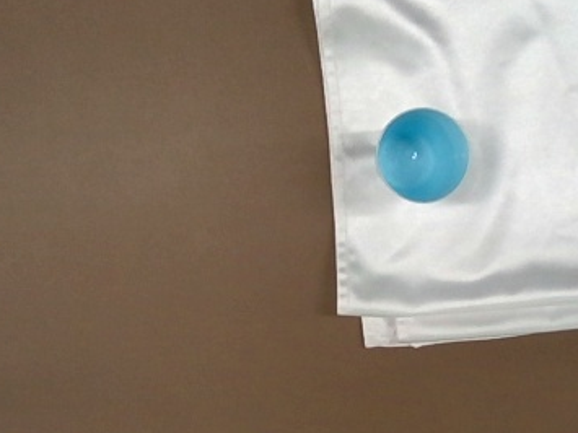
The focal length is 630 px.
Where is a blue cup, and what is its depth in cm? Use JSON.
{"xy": [420, 153], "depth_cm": 49.9}
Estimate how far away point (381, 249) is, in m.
0.597
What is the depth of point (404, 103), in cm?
58.4
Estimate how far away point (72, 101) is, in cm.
59.4
